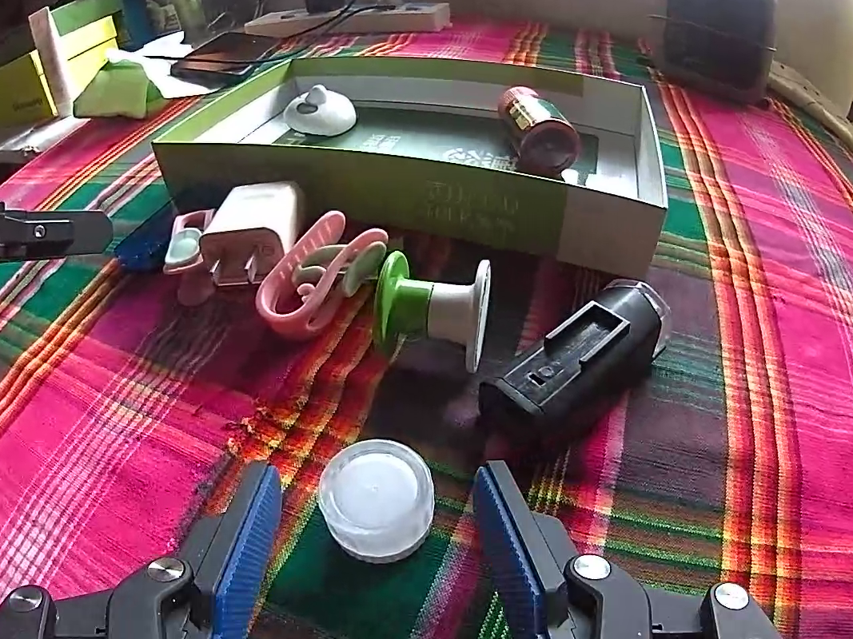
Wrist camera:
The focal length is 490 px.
(1) Relative to the pink clip at (293,317), where is the white round gadget at (377,486) along the camera's left/right, up/down and forward/back axes?
(1) right by 2.6 cm / down by 4.3 cm / back by 4.1 cm
(2) left by 2.6 cm / up by 4.3 cm / back by 4.1 cm
(3) right by 2.6 cm / up by 4.3 cm / back by 4.1 cm
(4) left by 2.6 cm / down by 4.3 cm / back by 4.1 cm
Solution: 1
(2) Is the white round gadget less broad than 6 cm?
(1) No
(2) Yes
Solution: 2
